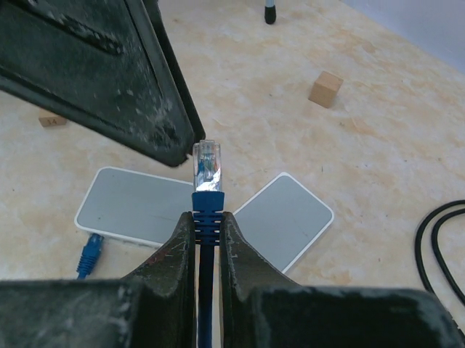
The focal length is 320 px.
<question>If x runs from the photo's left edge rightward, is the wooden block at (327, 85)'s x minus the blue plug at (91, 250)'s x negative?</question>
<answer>No</answer>
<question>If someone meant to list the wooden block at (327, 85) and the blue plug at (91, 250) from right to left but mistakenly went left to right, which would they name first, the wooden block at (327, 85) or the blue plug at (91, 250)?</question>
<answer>The blue plug</answer>
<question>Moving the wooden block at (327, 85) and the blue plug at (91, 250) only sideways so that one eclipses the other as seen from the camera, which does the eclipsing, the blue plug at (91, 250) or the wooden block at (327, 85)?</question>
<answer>The blue plug</answer>
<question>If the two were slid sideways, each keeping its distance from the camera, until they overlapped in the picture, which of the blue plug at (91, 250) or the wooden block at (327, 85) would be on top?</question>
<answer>The blue plug</answer>
